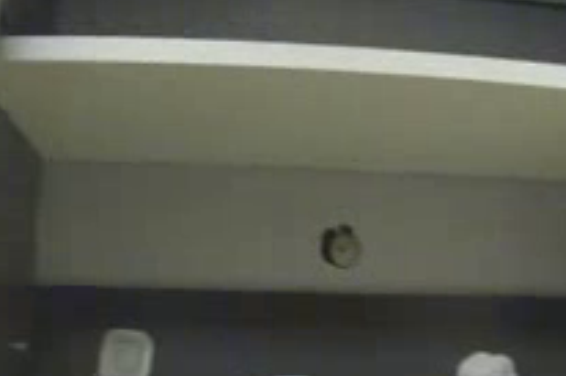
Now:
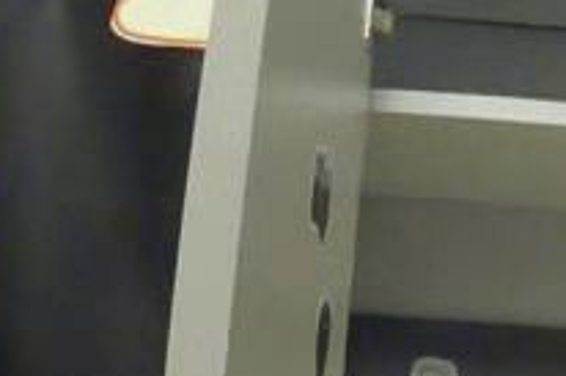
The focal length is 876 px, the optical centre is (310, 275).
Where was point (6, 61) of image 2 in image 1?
out of view
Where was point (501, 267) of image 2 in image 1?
[187, 231]
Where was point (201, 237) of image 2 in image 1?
out of view
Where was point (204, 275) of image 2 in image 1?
out of view
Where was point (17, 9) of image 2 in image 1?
out of view
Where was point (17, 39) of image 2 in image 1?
out of view
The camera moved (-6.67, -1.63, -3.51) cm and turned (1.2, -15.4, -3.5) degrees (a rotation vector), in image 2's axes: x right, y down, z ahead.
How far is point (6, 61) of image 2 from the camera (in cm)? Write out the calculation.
In image 1: out of view, so can't triangulate
Estimated depth ≈ 83.6 cm
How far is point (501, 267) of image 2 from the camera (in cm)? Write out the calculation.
In image 1: (187, 231)
Lens distortion: too large to triangulate
Estimated depth ≈ 69.5 cm
